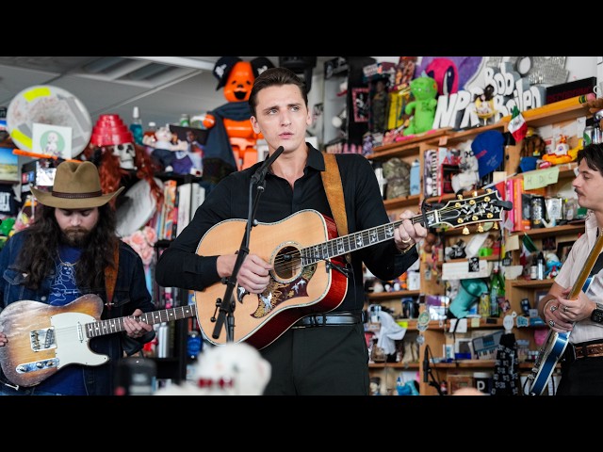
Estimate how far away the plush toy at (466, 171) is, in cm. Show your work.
Opposite edges: (465, 149), (465, 191)
True span across the view ≈ 26.9 cm
Apparent span = 191 − 149 = 42 px
Focal length ≈ 820 px
Distance from the camera = focal length × true span ÷ apparent span = 820 × 26.9 ÷ 42 = 525.2 cm
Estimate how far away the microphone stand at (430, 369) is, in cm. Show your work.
Opposite edges: (425, 345), (442, 395)
True span across the view ≈ 34.4 cm
Apparent span = √((442 − 425)² + (395 − 345)²) = 53 px
Distance from the camera = focal length × true span ÷ apparent span = 820 × 34.4 ÷ 53 = 532.2 cm
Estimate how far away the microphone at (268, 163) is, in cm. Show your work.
Opposite edges: (280, 146), (257, 185)
True span across the view ≈ 12.9 cm
Apparent span = √((280 − 257)² + (185 − 146)²) = 45 px
Distance from the camera = focal length × true span ÷ apparent span = 820 × 12.9 ÷ 45 = 235.1 cm
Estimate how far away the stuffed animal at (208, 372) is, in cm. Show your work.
Opposite edges: (156, 391), (264, 390)
True span across the view ≈ 16.2 cm
Apparent span = √((264 − 156)² + (391 − 390)²) = 108 px
Distance from the camera = focal length × true span ÷ apparent span = 820 × 16.2 ÷ 108 = 123.0 cm
